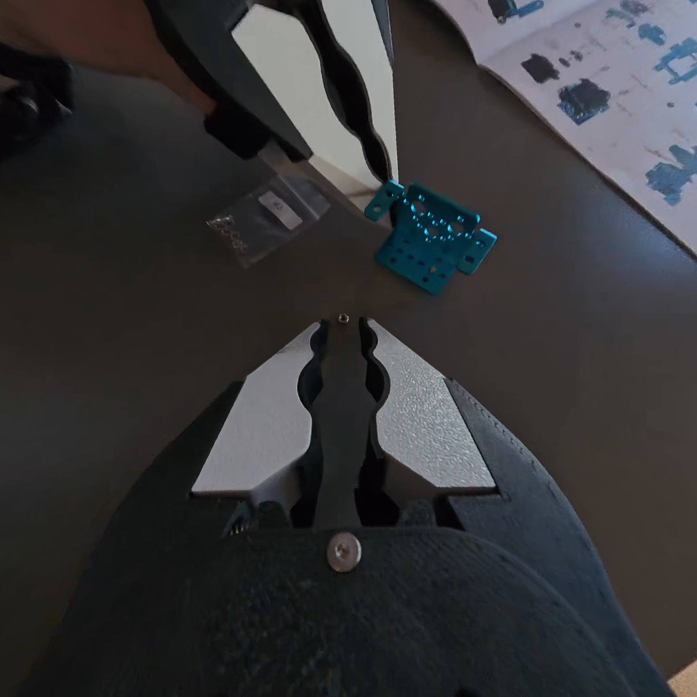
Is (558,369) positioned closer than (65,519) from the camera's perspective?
No

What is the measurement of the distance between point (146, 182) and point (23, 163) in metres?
0.07

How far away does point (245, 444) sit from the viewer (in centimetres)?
7.4

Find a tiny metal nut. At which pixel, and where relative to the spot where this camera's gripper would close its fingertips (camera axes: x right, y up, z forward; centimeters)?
(342, 318), offset (-0.2, 0.3, 0.8)

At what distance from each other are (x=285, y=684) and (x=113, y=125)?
279 millimetres

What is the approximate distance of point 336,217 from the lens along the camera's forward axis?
0.18 metres

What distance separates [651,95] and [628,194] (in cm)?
10.1

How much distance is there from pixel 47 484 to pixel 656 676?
20.1cm

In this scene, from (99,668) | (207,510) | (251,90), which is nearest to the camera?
(99,668)

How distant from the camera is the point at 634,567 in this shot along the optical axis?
133mm

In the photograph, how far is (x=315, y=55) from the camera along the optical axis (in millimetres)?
107

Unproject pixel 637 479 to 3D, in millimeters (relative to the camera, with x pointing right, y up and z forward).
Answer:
(142, -64, 144)

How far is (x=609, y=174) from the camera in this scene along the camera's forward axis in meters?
0.20

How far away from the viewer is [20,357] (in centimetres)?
14.6

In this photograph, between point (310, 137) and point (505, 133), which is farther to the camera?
point (505, 133)

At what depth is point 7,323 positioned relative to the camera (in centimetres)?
15.0

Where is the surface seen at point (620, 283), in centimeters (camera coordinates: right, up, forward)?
(16.2, 3.9, 17.5)

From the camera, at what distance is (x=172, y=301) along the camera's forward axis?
0.520ft
